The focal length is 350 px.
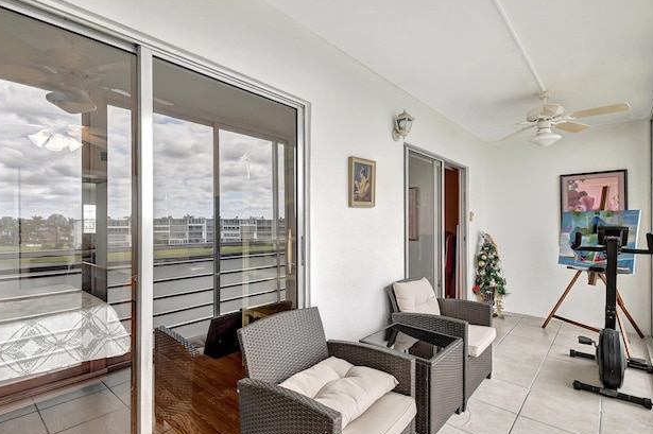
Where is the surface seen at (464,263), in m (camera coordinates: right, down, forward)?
(2.02, 0.68, 5.07)

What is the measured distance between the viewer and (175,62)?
1.78 meters

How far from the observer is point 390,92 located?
3.37 m

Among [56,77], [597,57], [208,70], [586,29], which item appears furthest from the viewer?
[597,57]

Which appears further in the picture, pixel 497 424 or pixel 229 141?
pixel 497 424

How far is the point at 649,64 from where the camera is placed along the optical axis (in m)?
2.91

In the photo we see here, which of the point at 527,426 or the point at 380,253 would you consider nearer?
the point at 527,426

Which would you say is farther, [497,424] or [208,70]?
[497,424]

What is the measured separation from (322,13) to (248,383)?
222 cm

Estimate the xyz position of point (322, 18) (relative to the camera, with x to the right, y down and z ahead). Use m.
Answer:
(-0.03, -1.33, 2.31)

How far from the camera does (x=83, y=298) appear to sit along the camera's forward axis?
1.53 meters

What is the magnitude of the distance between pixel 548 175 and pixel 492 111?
1.71 meters

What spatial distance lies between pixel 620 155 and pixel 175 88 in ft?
17.8

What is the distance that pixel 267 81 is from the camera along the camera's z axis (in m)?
2.18

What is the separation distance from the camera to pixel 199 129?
1871mm

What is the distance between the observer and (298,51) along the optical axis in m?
2.40

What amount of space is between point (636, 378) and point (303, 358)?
3.28 m

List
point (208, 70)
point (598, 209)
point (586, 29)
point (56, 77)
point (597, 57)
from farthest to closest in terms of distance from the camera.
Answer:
1. point (598, 209)
2. point (597, 57)
3. point (586, 29)
4. point (208, 70)
5. point (56, 77)

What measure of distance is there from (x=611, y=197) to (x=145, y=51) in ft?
18.2

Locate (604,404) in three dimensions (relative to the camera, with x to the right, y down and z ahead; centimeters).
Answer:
(220, 148, 275)

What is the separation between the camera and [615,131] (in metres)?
4.61

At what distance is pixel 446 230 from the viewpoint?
17.3 feet

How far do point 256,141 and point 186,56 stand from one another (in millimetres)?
623
